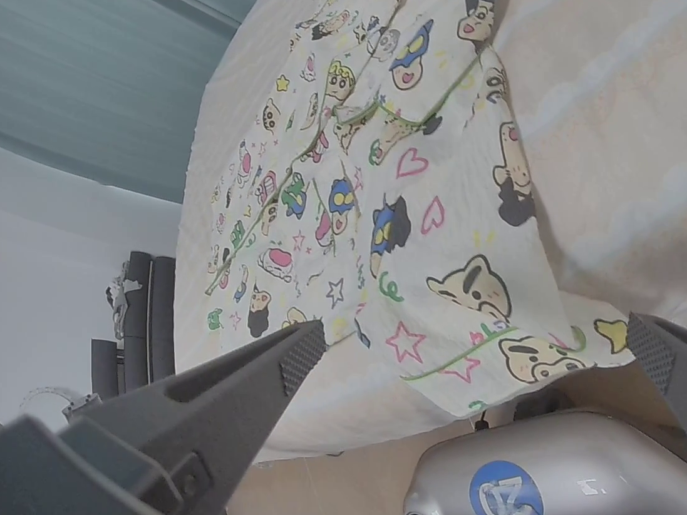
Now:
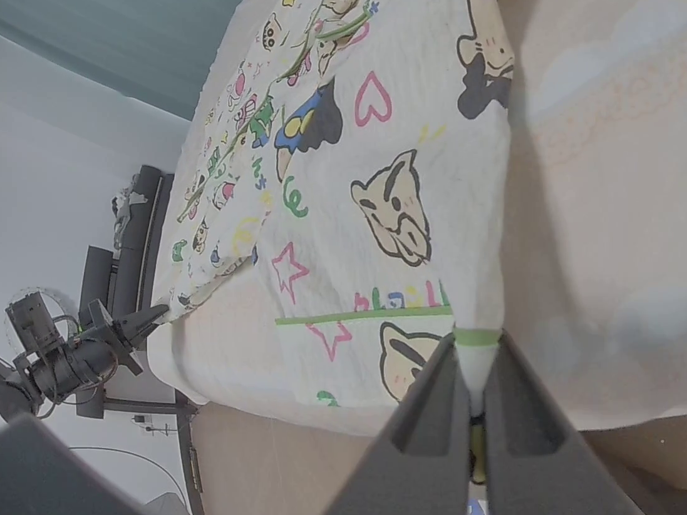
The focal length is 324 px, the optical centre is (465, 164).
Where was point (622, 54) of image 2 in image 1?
[542, 122]
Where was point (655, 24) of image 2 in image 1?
[558, 101]
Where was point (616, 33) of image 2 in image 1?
[538, 109]
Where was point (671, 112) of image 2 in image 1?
[570, 150]
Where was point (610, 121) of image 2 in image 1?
[540, 161]
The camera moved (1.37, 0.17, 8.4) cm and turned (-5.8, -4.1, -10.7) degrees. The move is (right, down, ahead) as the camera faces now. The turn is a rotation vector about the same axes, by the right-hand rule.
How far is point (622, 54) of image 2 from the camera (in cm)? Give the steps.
Match in image 1: (542, 122)
Lens distortion: too large to triangulate
Estimated depth ≈ 9.3 cm
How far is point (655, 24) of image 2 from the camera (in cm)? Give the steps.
Match in image 1: (558, 101)
Lens distortion: too large to triangulate
Estimated depth ≈ 8.9 cm
